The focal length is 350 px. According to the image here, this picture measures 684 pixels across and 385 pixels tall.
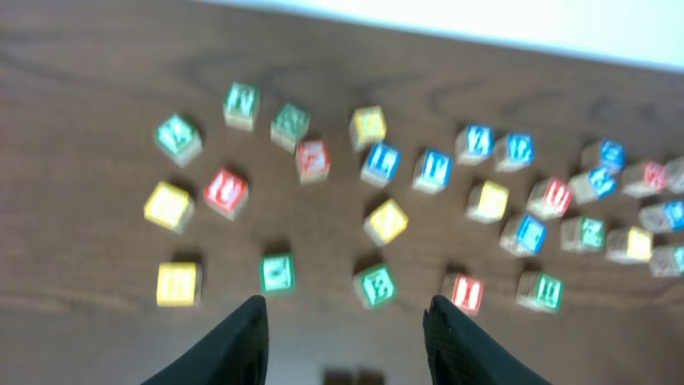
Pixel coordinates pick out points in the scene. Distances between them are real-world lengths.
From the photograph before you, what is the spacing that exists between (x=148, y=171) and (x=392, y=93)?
0.937 ft

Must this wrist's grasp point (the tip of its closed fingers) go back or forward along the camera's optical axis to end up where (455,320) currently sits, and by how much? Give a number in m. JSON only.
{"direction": "back", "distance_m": 0.019}

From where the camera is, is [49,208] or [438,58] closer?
[49,208]

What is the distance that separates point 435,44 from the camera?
0.455m

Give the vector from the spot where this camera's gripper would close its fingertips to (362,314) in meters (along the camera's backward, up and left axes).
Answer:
(-0.257, -0.090, -0.019)

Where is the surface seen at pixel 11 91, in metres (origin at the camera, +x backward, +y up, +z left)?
(-0.342, 0.101, 0.331)

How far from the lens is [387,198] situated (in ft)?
1.275

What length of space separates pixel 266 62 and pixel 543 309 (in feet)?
1.395

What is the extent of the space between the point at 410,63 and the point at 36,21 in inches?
16.41

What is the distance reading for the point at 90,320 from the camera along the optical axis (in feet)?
1.007

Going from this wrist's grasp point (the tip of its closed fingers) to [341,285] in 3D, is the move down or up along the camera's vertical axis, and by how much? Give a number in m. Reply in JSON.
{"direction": "down", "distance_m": 0.061}

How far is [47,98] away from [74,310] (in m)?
0.212

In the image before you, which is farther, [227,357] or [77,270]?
[77,270]

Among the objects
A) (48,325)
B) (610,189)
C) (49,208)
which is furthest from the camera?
(610,189)

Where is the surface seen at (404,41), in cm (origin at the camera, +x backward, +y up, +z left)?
(-44.7, 19.6, -7.7)

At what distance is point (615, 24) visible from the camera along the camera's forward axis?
0.441 metres

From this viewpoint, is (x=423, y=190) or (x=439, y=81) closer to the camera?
(x=423, y=190)

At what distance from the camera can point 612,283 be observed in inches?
16.40

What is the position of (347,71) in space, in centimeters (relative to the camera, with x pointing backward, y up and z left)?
(-42.0, 14.7, -0.4)

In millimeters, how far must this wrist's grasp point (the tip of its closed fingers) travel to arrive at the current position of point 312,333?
267

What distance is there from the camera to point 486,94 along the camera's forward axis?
1.479 feet

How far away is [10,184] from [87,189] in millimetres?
65

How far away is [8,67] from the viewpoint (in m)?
0.347

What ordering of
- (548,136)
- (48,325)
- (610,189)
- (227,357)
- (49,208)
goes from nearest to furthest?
1. (227,357)
2. (48,325)
3. (49,208)
4. (610,189)
5. (548,136)

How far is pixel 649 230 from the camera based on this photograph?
44.3 cm

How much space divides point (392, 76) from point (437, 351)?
0.394 meters

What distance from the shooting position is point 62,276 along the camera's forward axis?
1.020 ft
